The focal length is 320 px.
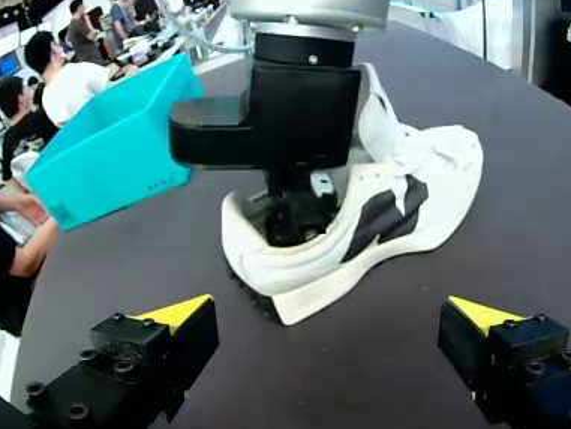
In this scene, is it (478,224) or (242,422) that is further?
(478,224)

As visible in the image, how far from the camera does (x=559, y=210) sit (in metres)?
0.25

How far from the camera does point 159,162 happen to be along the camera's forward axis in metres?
0.46

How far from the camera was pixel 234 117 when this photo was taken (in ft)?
0.58

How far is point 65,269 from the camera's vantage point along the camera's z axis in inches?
17.12

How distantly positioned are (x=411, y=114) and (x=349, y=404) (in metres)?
0.42

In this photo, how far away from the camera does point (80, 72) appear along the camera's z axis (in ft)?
3.83

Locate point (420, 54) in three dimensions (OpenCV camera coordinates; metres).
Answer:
(0.305, -0.367, 0.617)

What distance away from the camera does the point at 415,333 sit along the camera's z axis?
23.2 cm

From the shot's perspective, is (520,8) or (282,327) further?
(520,8)

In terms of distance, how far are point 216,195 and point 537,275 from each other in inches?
15.94

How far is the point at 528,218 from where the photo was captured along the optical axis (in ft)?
0.86

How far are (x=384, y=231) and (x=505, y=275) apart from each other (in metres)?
0.12

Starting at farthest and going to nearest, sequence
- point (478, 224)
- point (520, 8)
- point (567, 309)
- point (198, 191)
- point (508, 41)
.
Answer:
point (508, 41) > point (520, 8) > point (198, 191) > point (478, 224) > point (567, 309)

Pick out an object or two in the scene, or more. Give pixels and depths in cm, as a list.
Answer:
- shoe (417, 191): 25.9 cm

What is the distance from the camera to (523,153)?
322 millimetres

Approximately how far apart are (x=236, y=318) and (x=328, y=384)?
0.368 ft

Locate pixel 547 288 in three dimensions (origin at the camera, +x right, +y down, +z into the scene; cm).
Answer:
(22.8, 7.5, 20.6)
